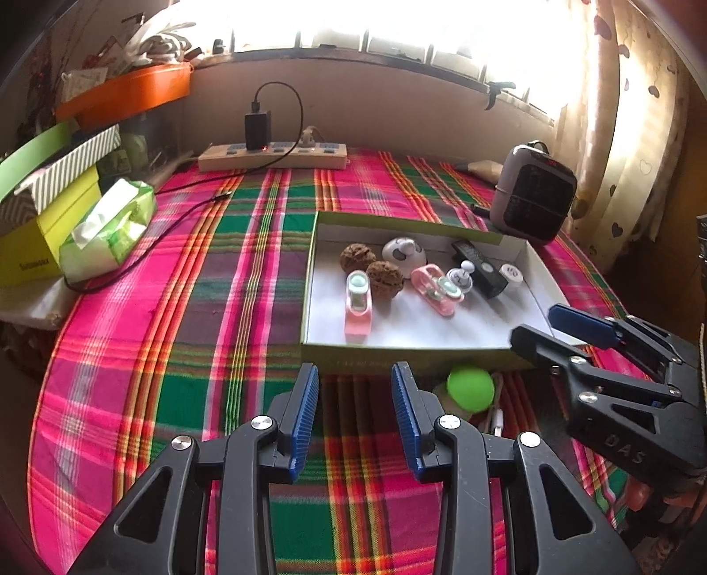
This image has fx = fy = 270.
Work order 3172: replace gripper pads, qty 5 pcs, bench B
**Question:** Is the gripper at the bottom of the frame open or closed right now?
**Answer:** The gripper is open, with a clear gap between its jaws.

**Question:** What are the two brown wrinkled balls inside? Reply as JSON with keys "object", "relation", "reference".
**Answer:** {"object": "two brown wrinkled balls", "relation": "in", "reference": "shallow open box"}

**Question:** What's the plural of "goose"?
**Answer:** geese

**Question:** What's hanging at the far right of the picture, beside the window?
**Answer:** a pale curtain with dark hearts

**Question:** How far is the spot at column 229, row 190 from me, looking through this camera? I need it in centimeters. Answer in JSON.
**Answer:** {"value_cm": 32.6}

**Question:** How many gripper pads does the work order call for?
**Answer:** The work order calls for 5 pcs.

